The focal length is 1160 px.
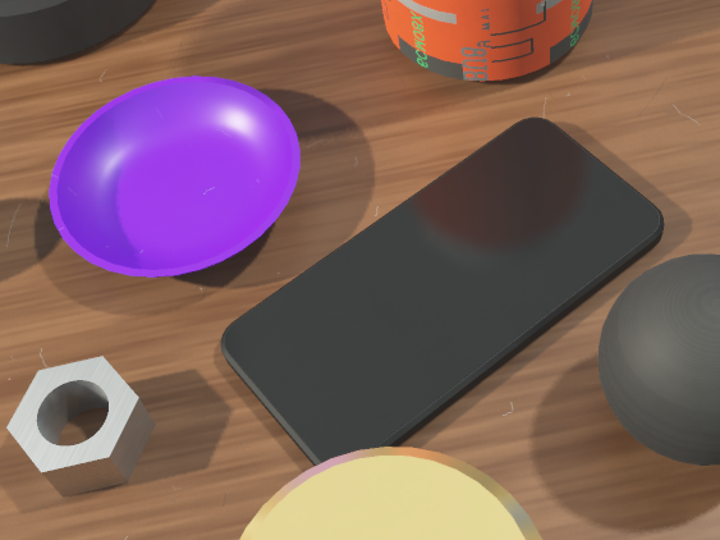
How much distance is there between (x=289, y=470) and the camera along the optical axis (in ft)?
1.272

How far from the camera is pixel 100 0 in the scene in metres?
0.494

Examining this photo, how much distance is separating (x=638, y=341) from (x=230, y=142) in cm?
20.0

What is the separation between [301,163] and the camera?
18.16 inches

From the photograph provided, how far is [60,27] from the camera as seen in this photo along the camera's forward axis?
1.620 feet

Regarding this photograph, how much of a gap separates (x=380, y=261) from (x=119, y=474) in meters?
0.117

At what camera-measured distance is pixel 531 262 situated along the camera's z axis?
0.411 meters

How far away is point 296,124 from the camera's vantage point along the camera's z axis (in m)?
0.473

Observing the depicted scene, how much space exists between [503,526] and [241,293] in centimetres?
19.9

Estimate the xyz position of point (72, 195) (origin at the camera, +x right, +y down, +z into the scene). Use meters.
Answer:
(-0.110, -0.029, 0.450)

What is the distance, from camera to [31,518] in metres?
0.391

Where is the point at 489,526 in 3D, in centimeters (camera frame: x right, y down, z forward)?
(2.8, 5.6, 25.3)

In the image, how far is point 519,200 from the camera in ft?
1.401

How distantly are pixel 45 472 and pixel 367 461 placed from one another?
153mm
